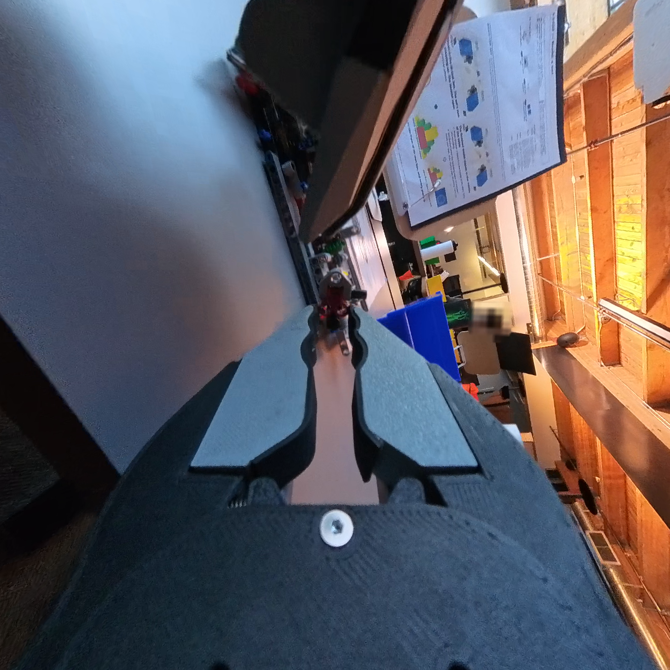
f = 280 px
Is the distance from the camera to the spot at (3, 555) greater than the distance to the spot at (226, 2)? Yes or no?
No
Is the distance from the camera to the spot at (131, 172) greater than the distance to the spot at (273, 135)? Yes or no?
No
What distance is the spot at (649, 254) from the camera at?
Approx. 351.5cm
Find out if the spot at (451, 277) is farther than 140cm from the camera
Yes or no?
Yes
